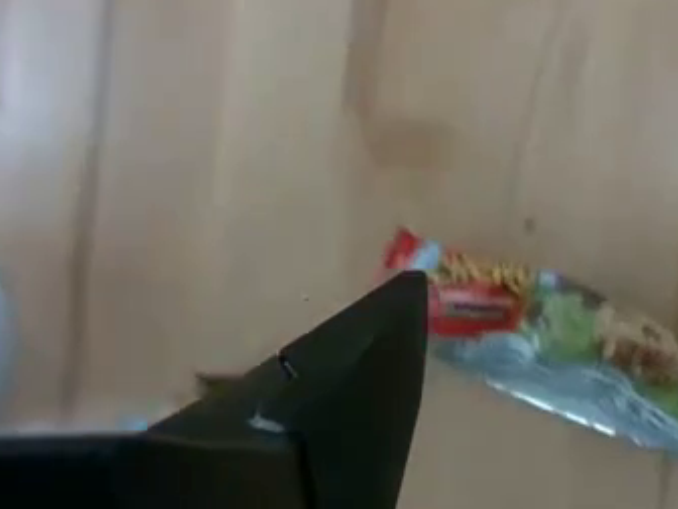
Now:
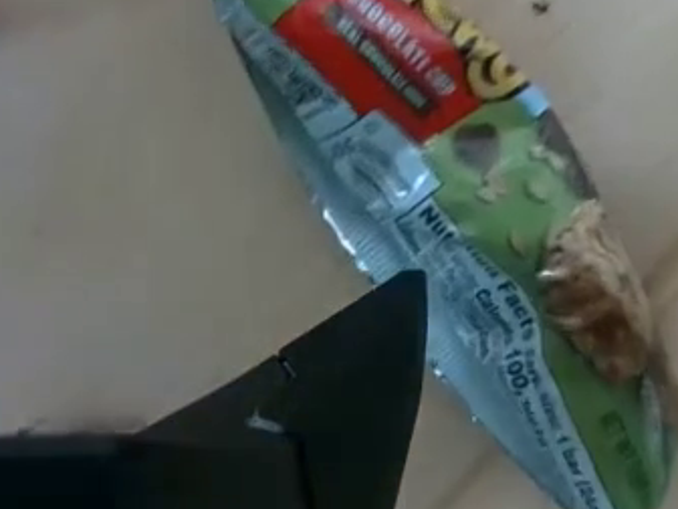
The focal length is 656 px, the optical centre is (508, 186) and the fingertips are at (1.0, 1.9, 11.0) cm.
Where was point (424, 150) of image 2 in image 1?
[518, 333]
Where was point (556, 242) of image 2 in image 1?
[600, 336]
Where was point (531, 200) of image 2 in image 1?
[577, 323]
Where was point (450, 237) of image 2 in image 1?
[556, 364]
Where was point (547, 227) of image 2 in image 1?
[592, 331]
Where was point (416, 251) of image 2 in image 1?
[552, 379]
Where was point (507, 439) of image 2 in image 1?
[658, 444]
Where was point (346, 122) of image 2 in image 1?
[475, 345]
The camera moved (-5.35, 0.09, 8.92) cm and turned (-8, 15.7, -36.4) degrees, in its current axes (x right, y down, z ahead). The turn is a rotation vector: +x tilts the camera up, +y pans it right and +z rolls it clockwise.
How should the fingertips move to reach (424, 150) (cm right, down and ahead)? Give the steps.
Match in image 1: (518, 333)
Lens distortion: small
Without the rotation = (518, 333) rotated by (8, -15.7, 36.4) degrees = (283, 169)
Disparity in x = 283 - 424 = -141 px
Pixels from centre = 283 - 508 = -225 px
Depth = (focal length * move right - pixels from centre * move ahead) / disparity = (656 * (-5.35) - (-225) * 8.92) / (-141) = (-3509.6 - (-2007)) / (-141) = -1502.6 / (-141) = 10.7 cm
Right of the camera = (x - centre x) * depth / focal length = (424 - 508) * 10.7 / 656 = -1.4 cm
Down from the camera = (y - centre y) * depth / focal length = (150 - 186) * 10.7 / 656 = -0.6 cm
From the fingertips = (right, down, depth) - fingertips = (-1.4, -0.6, 10.7) - (1.0, 1.9, 11.0) = (-2.4, -2.5, -0.3) cm
Between the fingers? no
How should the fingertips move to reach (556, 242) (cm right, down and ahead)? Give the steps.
Match in image 1: (600, 336)
Lens distortion: small
Without the rotation = (600, 336) rotated by (8, -15.7, 36.4) degrees = (352, 218)
Disparity in x = 352 - 556 = -204 px
Pixels from centre = 352 - 508 = -156 px
Depth = (focal length * move right - pixels from centre * move ahead) / disparity = (656 * (-5.35) - (-156) * 8.92) / (-204) = (-3509.6 - (-1391.52)) / (-204) = -2118.08 / (-204) = 10.4 cm
Right of the camera = (x - centre x) * depth / focal length = (556 - 508) * 10.4 / 656 = 0.8 cm
Down from the camera = (y - centre y) * depth / focal length = (242 - 186) * 10.4 / 656 = 0.9 cm
From the fingertips = (right, down, depth) - fingertips = (0.8, 0.9, 10.4) - (1.0, 1.9, 11.0) = (-0.2, -1.0, -0.6) cm
Between the fingers? maybe
